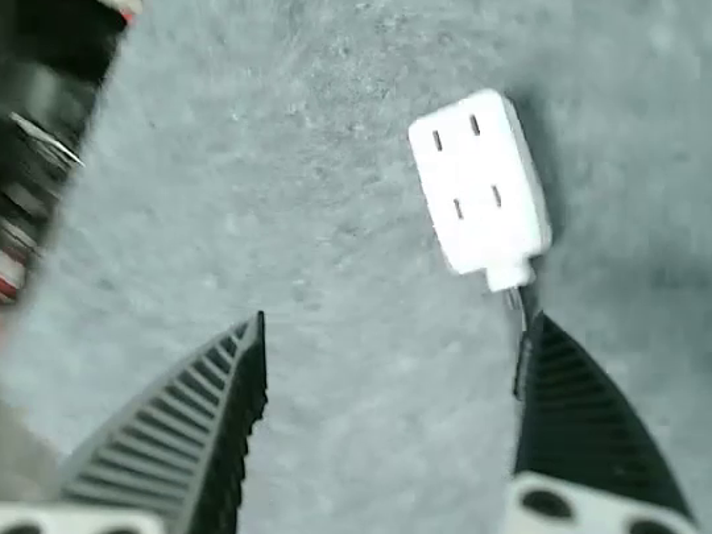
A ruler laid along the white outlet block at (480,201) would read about 2 inches.
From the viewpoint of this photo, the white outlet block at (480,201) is 7 inches away.
